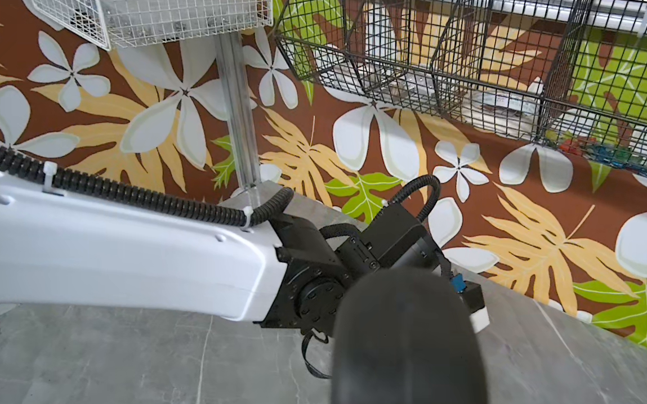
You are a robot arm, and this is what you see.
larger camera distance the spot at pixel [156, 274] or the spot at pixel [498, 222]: the spot at pixel [498, 222]
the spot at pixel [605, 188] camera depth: 18.1 in
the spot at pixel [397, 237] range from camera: 12.5 in
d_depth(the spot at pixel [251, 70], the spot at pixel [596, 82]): 15.9 in
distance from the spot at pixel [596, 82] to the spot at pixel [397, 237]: 13.0 in
